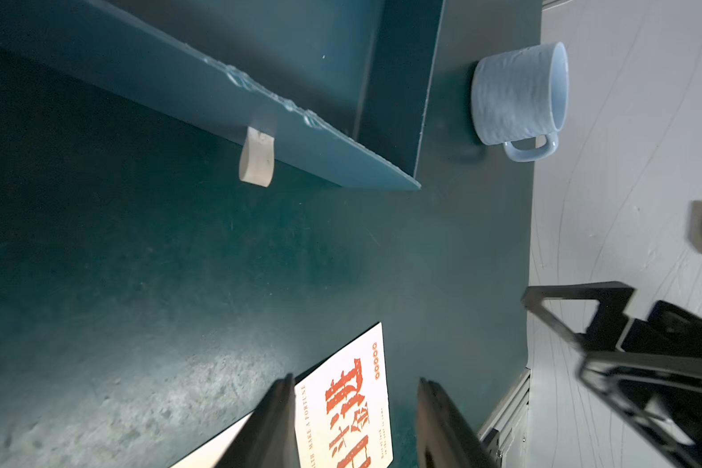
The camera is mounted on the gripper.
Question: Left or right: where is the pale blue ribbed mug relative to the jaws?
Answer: right

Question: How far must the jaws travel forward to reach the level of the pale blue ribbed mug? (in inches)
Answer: 11.4

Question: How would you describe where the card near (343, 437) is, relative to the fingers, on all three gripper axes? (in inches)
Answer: 0.5 to the left; 6.4 down; 3.3 forward

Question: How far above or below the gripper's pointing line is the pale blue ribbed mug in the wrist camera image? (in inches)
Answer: 2.6 up

